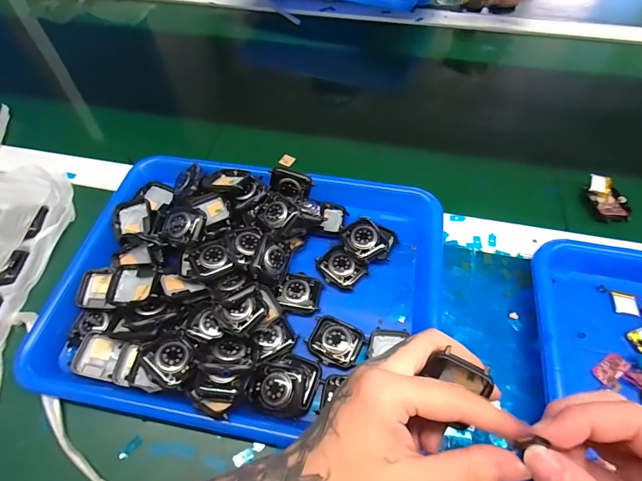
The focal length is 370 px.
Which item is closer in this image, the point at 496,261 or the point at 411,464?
the point at 411,464

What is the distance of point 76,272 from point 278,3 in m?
0.551

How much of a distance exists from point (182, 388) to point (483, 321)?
0.853 feet

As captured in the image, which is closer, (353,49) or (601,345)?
(601,345)

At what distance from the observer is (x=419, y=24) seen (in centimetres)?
61.2

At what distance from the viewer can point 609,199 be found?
401 mm

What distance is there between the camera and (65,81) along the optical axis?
34.08 inches

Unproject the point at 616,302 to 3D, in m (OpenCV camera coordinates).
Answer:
(0.261, 0.055, 0.327)

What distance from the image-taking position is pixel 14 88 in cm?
82.8

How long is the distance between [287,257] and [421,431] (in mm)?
180

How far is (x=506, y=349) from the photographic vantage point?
0.321 m

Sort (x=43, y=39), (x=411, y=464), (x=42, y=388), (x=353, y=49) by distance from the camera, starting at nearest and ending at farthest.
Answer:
(x=411, y=464), (x=42, y=388), (x=353, y=49), (x=43, y=39)

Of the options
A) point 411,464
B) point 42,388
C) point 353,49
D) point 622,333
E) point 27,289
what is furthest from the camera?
point 353,49

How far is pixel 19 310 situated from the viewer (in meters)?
0.342

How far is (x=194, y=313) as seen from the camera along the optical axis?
0.323m

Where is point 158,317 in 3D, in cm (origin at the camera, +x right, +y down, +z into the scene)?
(-13.6, 6.5, 30.8)

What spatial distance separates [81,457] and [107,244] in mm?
181

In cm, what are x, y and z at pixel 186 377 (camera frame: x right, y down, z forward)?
(-10.3, 10.5, 28.3)

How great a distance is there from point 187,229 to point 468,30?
59.7cm

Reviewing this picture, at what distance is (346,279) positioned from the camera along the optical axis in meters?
0.344

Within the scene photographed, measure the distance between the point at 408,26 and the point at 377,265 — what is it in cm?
47.0

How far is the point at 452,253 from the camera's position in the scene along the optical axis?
37.0 cm

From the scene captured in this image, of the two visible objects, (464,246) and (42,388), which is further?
(464,246)
